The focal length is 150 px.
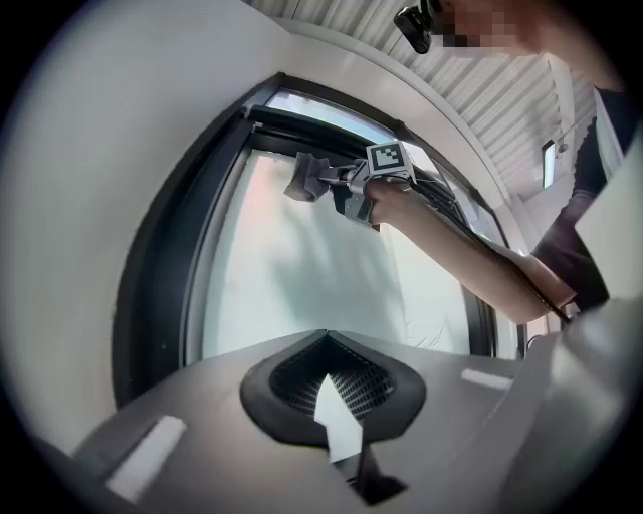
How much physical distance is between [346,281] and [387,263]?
141 millimetres

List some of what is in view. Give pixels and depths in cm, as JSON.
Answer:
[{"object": "pane", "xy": [300, 281], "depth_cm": 27.8}, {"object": "cloth", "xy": [307, 177], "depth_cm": 30.7}]

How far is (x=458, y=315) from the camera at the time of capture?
0.44 metres

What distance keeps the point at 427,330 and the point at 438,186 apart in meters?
0.58

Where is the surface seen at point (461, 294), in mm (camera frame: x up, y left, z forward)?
(-165, -571, 490)

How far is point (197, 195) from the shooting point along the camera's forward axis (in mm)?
173

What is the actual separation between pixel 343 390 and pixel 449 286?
0.61 metres

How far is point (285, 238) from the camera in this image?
29.9cm

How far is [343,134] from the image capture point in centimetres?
35.3

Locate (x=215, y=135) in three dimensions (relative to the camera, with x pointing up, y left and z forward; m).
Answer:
(0.241, 0.216, 0.217)

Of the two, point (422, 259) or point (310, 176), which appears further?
point (422, 259)

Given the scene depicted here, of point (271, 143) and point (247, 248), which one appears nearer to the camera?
point (247, 248)

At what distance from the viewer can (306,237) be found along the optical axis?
318mm

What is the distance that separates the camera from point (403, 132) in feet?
3.10

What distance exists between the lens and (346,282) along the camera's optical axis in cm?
31.2

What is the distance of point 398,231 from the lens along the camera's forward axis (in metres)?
0.45

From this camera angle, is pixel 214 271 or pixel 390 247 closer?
pixel 214 271

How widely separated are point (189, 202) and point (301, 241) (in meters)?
0.21
